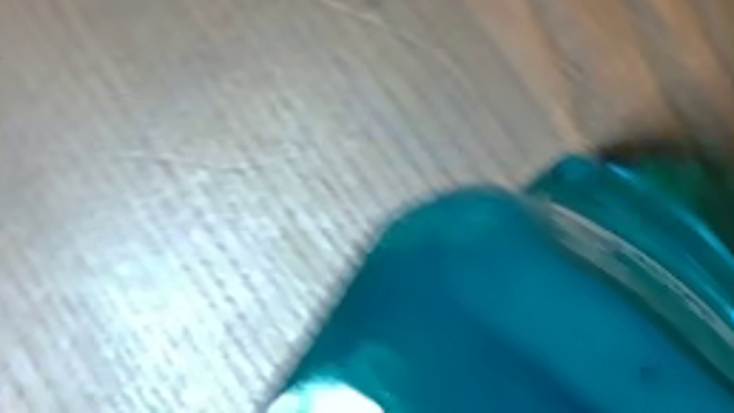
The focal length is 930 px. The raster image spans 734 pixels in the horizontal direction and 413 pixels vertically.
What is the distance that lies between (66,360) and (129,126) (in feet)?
0.202

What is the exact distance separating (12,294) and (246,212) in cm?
6.8

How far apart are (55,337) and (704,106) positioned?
0.169m

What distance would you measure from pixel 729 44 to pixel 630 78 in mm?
22

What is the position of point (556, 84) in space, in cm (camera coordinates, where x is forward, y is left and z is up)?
(19.9, -4.2, 2.7)

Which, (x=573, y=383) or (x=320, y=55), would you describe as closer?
(x=573, y=383)

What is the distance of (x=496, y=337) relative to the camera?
0.240 feet

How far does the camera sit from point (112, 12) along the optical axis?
237 mm

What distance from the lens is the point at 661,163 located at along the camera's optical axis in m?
0.192

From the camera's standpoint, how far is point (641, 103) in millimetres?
192

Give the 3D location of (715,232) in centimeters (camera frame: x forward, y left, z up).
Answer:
(18.5, -7.3, -0.5)

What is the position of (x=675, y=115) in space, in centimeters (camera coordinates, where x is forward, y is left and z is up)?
(19.0, -6.6, 2.0)

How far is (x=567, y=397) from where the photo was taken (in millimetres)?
71

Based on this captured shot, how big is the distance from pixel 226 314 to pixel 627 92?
0.109 meters

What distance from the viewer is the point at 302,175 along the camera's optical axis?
222mm

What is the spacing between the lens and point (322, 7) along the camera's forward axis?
0.217 metres

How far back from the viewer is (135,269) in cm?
24.0

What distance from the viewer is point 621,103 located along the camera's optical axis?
0.194 m
